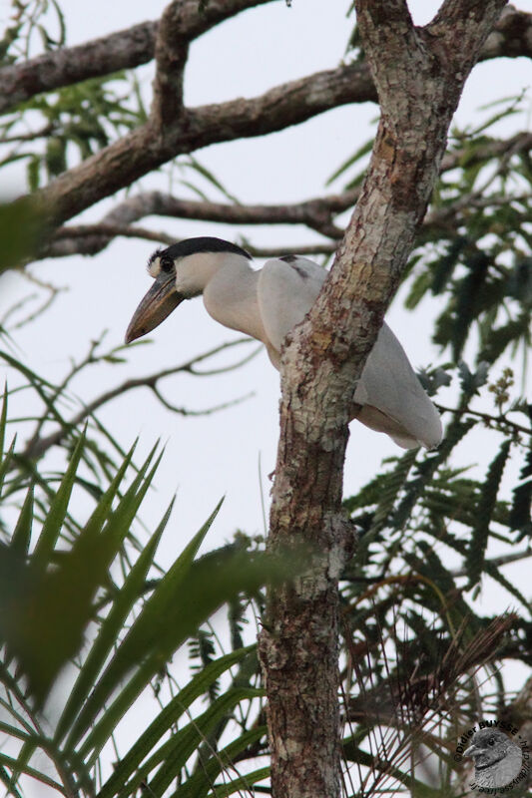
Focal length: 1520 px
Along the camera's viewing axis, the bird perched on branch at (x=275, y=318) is 6.1ft out.
